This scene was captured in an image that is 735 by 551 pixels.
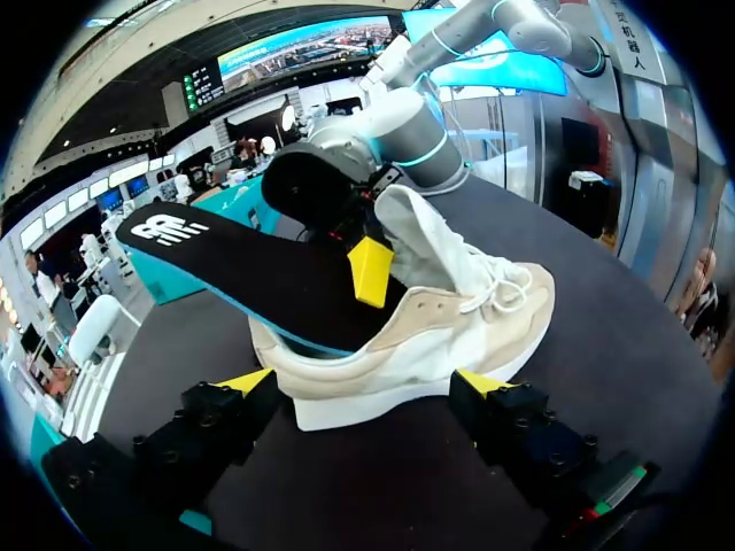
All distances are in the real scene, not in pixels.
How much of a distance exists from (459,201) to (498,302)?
43.3 centimetres

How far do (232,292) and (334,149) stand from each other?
223 mm

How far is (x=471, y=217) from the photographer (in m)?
0.448

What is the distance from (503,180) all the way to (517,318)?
2042 millimetres

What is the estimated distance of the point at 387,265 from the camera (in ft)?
0.533

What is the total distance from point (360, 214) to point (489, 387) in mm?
161

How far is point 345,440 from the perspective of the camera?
0.564ft

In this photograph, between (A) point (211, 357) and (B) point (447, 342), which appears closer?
(B) point (447, 342)

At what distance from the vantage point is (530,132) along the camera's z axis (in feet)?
4.173

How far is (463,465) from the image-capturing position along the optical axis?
134 mm

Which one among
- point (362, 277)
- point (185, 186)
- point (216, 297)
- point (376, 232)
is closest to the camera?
point (362, 277)

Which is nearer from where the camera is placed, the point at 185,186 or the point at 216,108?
the point at 185,186

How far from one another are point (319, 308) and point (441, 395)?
138mm

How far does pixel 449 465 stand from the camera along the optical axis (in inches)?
5.41

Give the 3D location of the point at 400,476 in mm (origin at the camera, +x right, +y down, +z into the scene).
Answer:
(26, 148, 138)

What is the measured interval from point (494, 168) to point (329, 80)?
19.918 feet

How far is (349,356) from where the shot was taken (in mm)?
139

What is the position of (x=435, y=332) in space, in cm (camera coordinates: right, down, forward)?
(4.3, 3.1, 14.2)

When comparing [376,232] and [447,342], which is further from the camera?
[376,232]

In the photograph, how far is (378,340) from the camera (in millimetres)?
136

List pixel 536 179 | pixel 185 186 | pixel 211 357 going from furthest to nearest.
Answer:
pixel 185 186
pixel 536 179
pixel 211 357

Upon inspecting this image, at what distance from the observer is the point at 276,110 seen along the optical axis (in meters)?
5.098

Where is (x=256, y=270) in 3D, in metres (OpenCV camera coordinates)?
(-0.056, -0.006, 0.116)
